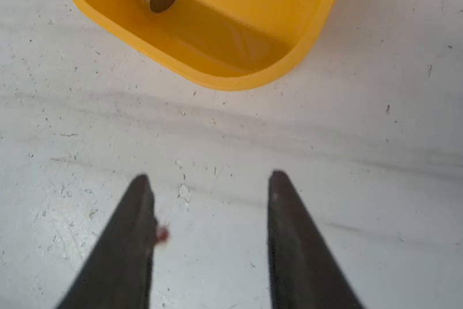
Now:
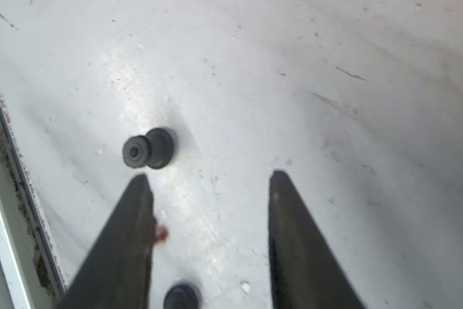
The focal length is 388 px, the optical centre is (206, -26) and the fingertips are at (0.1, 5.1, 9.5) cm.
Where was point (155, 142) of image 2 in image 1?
out of view
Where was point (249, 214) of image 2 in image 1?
[27, 264]
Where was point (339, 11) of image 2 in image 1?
[57, 97]
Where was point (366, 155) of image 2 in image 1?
[85, 182]
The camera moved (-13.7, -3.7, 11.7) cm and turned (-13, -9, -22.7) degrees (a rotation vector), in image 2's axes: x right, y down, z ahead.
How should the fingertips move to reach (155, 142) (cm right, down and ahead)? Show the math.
In image 1: out of view, so can't triangulate
Estimated depth ≈ 18.1 cm
Right of the camera ≈ -2.4 cm
Down from the camera ≈ 7.3 cm
From the fingertips = (right, down, depth) − fingertips = (-2.4, 7.3, 18.1) − (0.1, 5.1, 9.5) = (-2.5, 2.2, 8.6) cm
Would closing now pinch that exact spot? no
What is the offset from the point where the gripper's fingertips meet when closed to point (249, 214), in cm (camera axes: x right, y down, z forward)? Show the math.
In image 1: (27, 264)
Lens distortion: small
With the camera's turn undone = (27, 264) rotated by (13, 9, 22.7) degrees = (45, 71)
Shift in x = 45 − 249 = -204 px
Pixels from centre = 45 − 206 = -161 px
Depth = (focal length × move right − pixels from centre × move ahead) ÷ shift = (388 × (-13.7) − (-161) × 11.7) ÷ (-204) = (-5315.6 − (-1883.7)) ÷ (-204) = -3431.9 ÷ (-204) = 16.8 cm
Right of the camera ≈ 1.9 cm
Down from the camera ≈ 9.6 cm
From the fingertips = (right, down, depth) − fingertips = (1.9, 9.6, 16.8) − (0.1, 5.1, 9.5) = (1.8, 4.5, 7.3) cm
Would closing now pinch that exact spot? no
